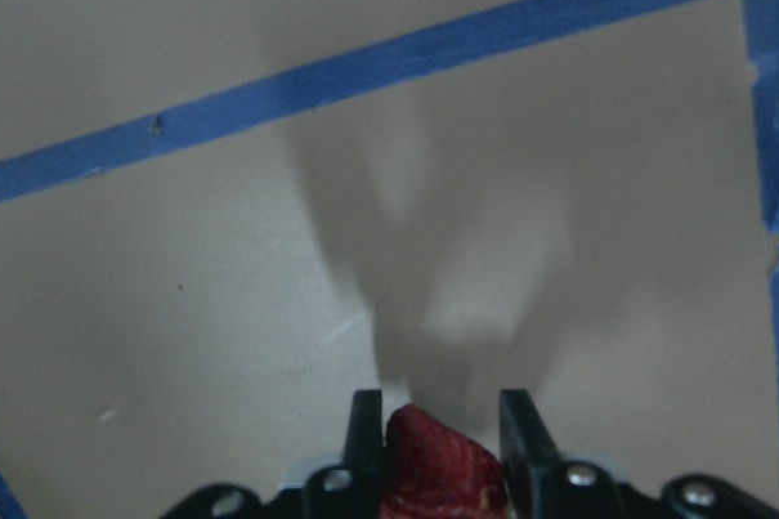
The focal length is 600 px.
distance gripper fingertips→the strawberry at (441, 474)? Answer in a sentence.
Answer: The strawberry at (441, 474) sits 2.0 centimetres from the gripper's fingertips.
